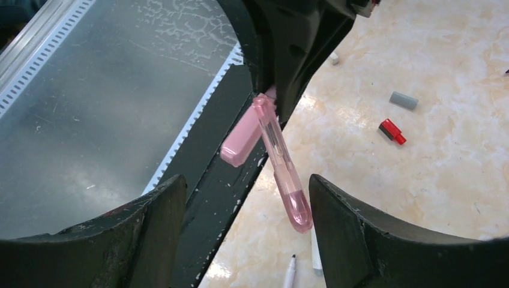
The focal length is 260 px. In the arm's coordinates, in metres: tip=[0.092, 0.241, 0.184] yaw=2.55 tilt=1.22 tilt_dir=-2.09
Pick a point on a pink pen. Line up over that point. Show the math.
Pink pen: at (289, 184)
Going straight down, the gripper lands at: (279, 211)
Offset right in the picture ≈ 0.022 m
Offset up in the picture ≈ -0.001 m
Picture right, in the arm's axes = (cos(yaw), sin(yaw)) = (cos(2.55), sin(2.55)) = (-0.830, 0.558)
Picture up, in the arm's axes = (-sin(yaw), cos(yaw)) = (-0.558, -0.830)
Move = offset right × picture right + offset up × picture up = 0.022 × (-0.830, 0.558) + (-0.001) × (-0.558, -0.830) = (-0.018, 0.013) m
New position = tip + move = (0.092, 0.241) + (-0.018, 0.013) = (0.074, 0.254) m
Length of the move = √((-0.018)² + 0.013²) = 0.022 m
Lined up before the move (within 0.02 m)? 0.022 ≥ 0.02, so no
